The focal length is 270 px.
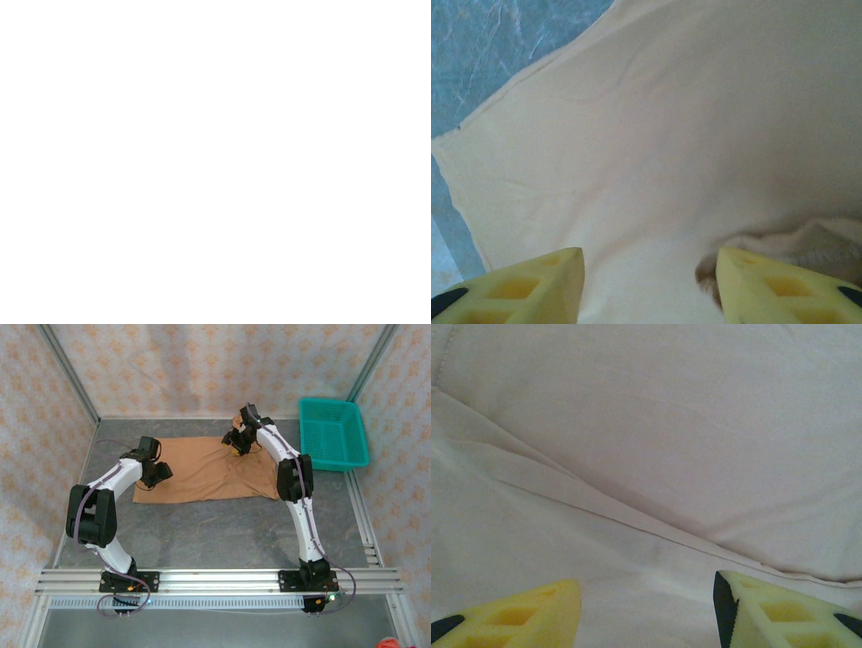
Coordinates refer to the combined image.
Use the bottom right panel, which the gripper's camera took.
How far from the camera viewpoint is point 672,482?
15.3 centimetres

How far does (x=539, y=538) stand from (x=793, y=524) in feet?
0.532

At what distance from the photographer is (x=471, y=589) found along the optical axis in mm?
135

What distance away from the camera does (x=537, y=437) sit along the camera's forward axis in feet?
0.430

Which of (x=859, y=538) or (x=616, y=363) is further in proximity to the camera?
(x=859, y=538)

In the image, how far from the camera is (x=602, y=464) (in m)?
0.141

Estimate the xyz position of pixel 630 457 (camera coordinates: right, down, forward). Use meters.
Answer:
(-0.007, -0.016, 0.144)

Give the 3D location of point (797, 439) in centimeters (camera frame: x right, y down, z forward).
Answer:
(9.9, -3.0, 16.9)

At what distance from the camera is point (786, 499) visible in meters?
0.175

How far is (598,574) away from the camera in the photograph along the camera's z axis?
0.150m

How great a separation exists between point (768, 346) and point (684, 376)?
2.22 inches

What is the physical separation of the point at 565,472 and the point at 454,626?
8.9 centimetres

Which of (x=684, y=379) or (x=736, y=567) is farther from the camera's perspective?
(x=736, y=567)

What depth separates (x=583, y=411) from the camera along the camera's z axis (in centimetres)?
13.5

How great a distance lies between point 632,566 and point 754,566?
0.275ft

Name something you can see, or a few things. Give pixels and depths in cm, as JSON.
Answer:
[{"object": "cloth", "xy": [687, 425], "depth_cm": 14.9}]

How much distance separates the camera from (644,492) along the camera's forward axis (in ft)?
0.491

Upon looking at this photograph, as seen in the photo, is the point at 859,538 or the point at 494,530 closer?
the point at 494,530
